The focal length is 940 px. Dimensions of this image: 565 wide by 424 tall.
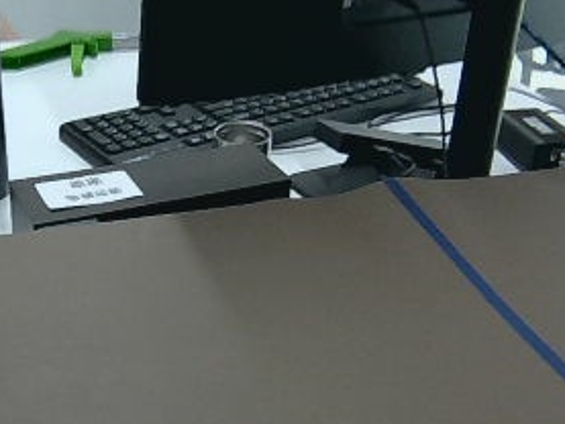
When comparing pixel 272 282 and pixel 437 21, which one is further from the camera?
pixel 437 21

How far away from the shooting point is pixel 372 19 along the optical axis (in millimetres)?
803

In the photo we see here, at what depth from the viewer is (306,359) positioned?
53.1 centimetres

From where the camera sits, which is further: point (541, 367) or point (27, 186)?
point (27, 186)

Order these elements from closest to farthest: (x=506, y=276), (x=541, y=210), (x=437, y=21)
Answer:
(x=506, y=276)
(x=541, y=210)
(x=437, y=21)

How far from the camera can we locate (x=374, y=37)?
81.4 centimetres

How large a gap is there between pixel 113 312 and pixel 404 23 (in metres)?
0.402

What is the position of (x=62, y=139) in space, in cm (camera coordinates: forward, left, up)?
(98.0, 23.2, 7.7)

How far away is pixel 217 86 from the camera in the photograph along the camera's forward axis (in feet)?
2.510

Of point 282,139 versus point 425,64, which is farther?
point 282,139

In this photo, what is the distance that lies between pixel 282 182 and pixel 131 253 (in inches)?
8.70

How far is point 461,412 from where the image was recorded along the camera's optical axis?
50.3cm

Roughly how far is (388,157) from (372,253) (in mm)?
272

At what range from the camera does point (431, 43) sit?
84.9cm

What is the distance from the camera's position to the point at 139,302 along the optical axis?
56.4 centimetres

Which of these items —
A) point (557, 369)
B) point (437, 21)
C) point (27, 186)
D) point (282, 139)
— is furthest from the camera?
point (282, 139)

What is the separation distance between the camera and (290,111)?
1036 mm

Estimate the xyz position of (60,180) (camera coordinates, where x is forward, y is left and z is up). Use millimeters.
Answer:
(766, 184, 27)

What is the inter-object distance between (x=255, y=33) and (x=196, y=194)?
0.136m

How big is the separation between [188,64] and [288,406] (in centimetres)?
33.8

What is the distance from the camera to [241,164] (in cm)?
82.2

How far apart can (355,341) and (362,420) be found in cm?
6.9

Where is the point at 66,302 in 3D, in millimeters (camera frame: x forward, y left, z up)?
(557, 130, -55)
